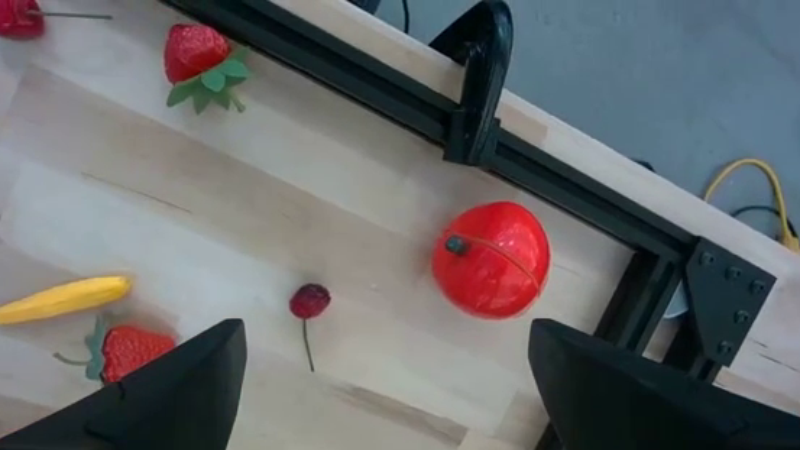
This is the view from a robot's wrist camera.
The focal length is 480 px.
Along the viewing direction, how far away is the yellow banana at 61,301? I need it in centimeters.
It's 23.2 cm away.
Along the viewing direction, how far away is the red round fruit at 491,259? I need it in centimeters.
It's 22.1 cm away.
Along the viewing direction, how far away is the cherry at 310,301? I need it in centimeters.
It's 24.2 cm away.
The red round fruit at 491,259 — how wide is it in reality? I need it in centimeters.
Something like 5.8 cm.
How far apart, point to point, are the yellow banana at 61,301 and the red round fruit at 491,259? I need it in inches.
Approximately 8.3 in.
